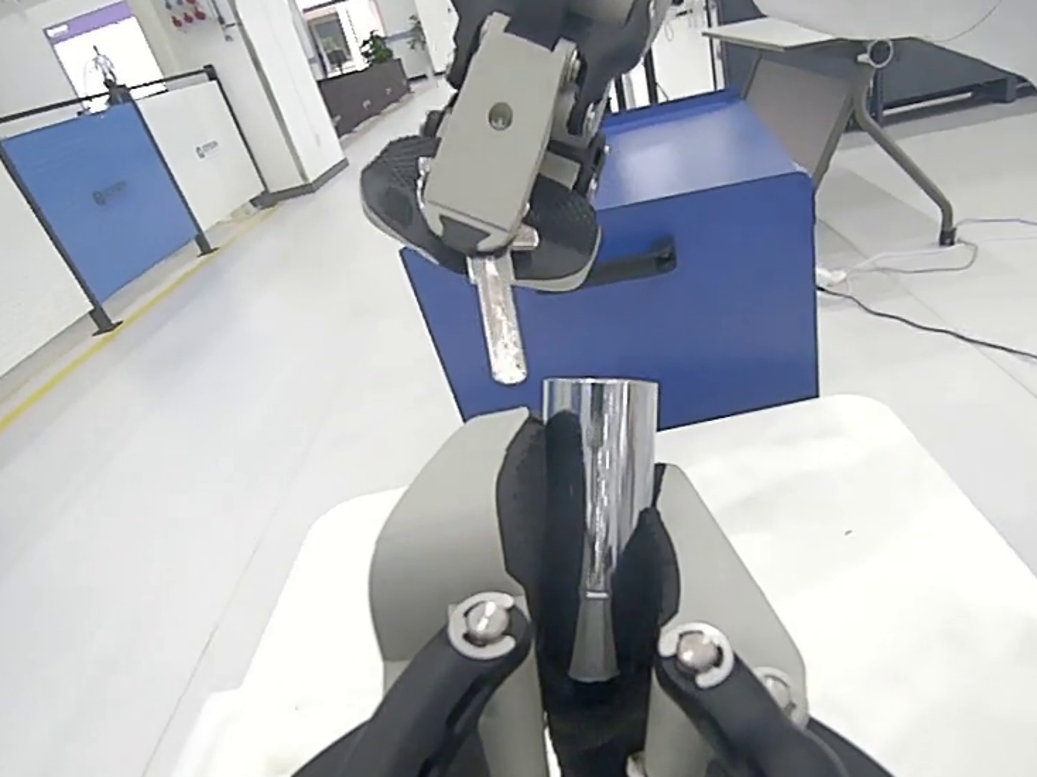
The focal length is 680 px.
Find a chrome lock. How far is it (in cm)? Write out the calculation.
Position in the image: (598, 482)
Endpoints: (600, 379), (600, 681)
Span in the image = 681 - 379 = 302 px
Physical span ≈ 5.0 cm
Depth = focal length * physical span / span in the image = 680 * 5.0 / 302 = 11.3 cm
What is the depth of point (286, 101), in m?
5.42
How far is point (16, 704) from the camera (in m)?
1.45
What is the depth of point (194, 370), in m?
2.91
